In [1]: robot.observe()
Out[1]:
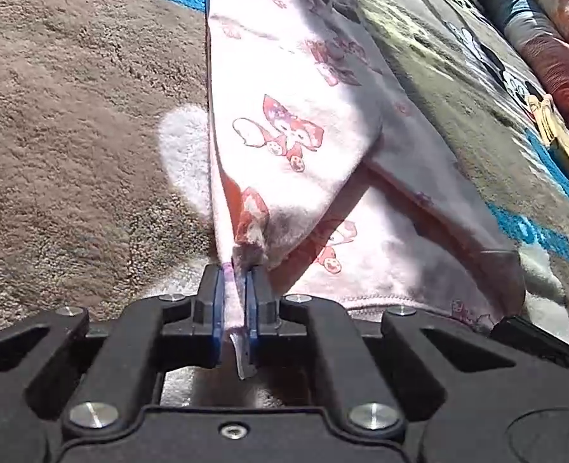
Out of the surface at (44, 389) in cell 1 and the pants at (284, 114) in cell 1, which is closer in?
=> The surface at (44, 389) in cell 1 is closer to the camera.
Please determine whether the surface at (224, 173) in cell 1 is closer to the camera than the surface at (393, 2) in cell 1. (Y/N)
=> Y
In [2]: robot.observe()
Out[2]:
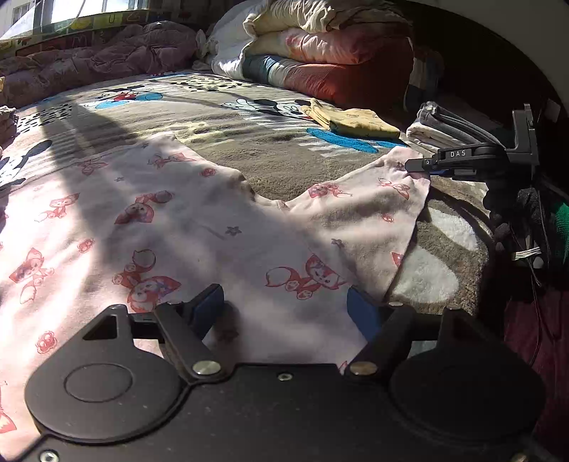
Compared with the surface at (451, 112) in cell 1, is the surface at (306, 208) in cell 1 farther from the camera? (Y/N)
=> N
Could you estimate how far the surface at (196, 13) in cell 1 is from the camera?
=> I'd say 258 mm.
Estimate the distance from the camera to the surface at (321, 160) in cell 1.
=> About 210 mm.
